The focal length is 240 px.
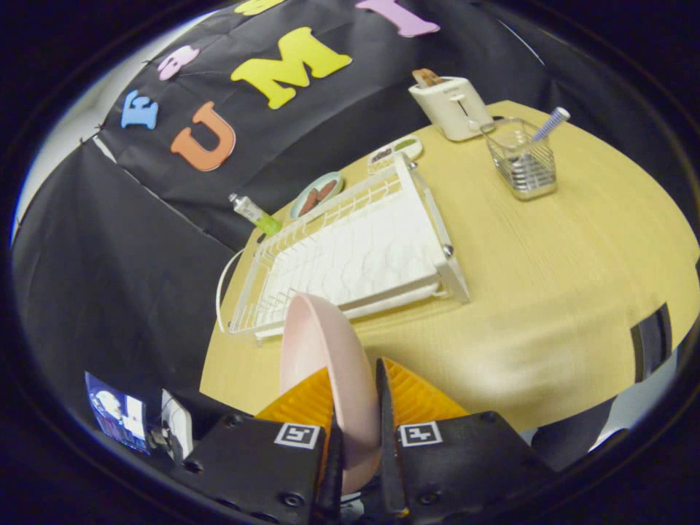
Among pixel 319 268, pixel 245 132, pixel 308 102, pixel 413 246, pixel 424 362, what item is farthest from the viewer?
pixel 245 132

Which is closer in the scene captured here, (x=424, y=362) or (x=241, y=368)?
(x=424, y=362)

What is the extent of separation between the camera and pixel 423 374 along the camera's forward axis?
7.84 inches

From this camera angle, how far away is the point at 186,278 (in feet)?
2.899

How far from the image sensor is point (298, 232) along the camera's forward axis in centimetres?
62.3

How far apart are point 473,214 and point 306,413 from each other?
332 millimetres

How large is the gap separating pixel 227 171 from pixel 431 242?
38.87 inches

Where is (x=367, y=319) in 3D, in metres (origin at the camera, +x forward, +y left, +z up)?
(0.292, -0.021, -0.084)

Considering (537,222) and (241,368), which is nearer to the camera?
(537,222)

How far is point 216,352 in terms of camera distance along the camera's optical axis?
1.875ft

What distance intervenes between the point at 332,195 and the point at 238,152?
525 mm

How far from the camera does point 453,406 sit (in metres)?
0.078

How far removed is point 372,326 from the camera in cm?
27.9

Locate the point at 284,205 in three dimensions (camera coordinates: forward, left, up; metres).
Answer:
(0.990, 0.291, 0.288)

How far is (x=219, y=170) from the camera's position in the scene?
2.707 feet

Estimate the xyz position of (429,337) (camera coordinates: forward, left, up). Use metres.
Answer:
(0.224, -0.083, -0.089)

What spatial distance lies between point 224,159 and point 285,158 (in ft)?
0.910

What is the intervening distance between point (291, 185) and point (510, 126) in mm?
822

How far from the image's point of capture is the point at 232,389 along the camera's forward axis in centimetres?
41.6

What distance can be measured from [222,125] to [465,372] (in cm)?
107.0

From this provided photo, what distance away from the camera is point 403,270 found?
0.996ft

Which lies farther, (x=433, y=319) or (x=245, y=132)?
(x=245, y=132)

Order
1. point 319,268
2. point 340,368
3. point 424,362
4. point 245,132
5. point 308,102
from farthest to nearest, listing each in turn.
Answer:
point 245,132 → point 308,102 → point 319,268 → point 424,362 → point 340,368
